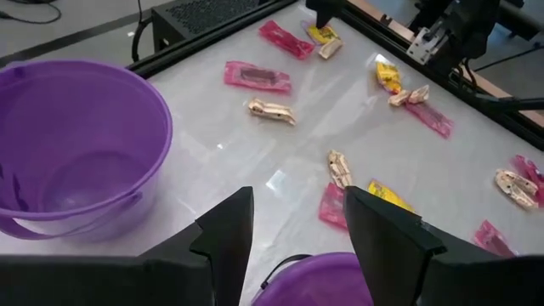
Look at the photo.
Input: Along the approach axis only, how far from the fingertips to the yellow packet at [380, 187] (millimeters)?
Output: 270
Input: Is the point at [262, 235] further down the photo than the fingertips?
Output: yes
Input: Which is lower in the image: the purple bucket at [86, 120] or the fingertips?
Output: the fingertips
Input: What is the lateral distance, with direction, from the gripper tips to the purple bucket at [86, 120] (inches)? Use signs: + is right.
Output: -7.9
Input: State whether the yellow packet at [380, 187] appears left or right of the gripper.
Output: right
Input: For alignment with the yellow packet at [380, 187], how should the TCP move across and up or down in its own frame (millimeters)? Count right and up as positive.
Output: [145, -127]
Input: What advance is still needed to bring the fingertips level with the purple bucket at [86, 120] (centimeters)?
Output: 17.3
